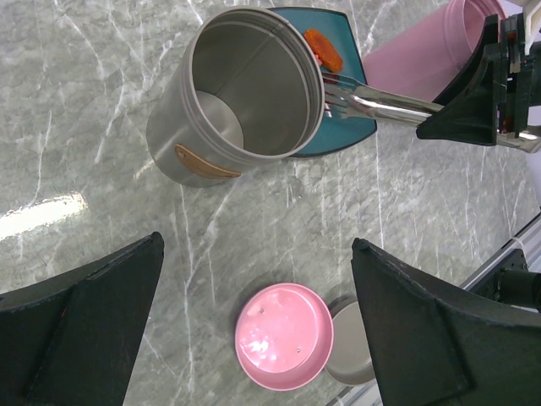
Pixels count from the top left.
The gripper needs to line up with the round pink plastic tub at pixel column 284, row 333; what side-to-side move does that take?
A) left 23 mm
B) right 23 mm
B
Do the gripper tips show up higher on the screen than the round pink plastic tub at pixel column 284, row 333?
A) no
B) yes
B
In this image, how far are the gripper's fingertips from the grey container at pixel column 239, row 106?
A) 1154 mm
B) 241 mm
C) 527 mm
B
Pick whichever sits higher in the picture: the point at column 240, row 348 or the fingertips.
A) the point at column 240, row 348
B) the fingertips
B
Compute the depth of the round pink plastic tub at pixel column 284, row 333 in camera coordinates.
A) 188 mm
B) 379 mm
B
